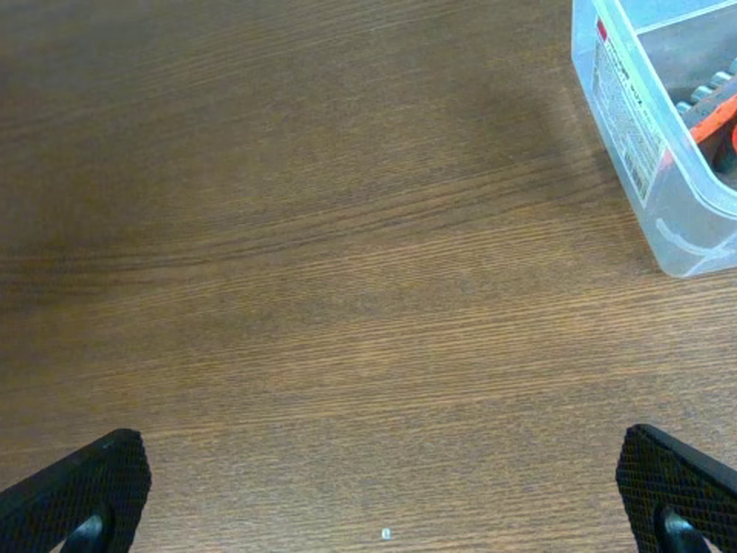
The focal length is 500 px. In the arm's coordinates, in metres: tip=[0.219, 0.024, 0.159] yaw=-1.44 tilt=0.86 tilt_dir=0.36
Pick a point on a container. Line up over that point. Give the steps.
Container: at (687, 215)
Going straight down, the gripper lands at: (471, 468)
Offset right in the picture ≈ 0.099 m
Offset up in the picture ≈ 0.096 m
Picture right, in the arm's axes = (cos(yaw), sin(yaw)) = (cos(-1.44), sin(-1.44)) = (0.130, -0.991)
Picture up, in the arm's axes = (-sin(yaw), cos(yaw)) = (0.991, 0.130)
Move = offset right * picture right + offset up * picture up = 0.099 * (0.130, -0.991) + 0.096 * (0.991, 0.130) = (0.108, -0.086) m
Goal = tip + move = (0.219, 0.024) + (0.108, -0.086) = (0.327, -0.062) m
Length of the move = sqrt(0.108^2 + (-0.086)^2) = 0.138 m
Lined up to begin with (within 0.02 m)? 0.138 >= 0.02, so no
